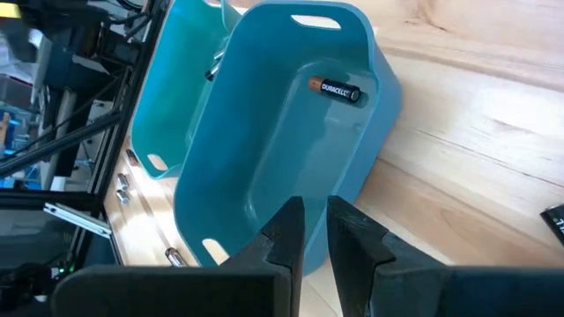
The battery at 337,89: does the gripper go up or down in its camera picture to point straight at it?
Up.

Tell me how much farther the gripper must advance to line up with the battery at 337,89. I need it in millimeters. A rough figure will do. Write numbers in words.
One hundred forty-nine millimetres.

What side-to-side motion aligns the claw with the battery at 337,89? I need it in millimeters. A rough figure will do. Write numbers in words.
Right by thirty-two millimetres.

